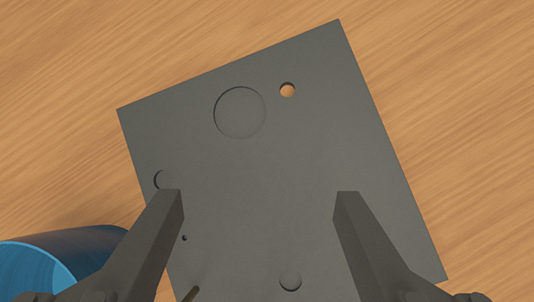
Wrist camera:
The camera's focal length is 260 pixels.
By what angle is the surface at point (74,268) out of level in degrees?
89 deg.

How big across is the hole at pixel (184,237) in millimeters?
5 millimetres.

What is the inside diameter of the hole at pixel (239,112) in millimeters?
41 millimetres.

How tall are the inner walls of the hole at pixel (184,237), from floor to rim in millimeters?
5 millimetres.

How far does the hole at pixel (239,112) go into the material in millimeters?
4 millimetres.

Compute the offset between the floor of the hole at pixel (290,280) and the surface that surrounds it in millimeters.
4 millimetres.

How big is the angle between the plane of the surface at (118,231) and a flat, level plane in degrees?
82 deg.

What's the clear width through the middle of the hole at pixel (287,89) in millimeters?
12 millimetres.

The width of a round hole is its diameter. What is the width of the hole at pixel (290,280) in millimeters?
16 millimetres.

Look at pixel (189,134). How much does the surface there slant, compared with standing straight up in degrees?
90 deg.

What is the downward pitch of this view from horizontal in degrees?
83 deg.

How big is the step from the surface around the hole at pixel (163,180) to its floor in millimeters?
4 millimetres.

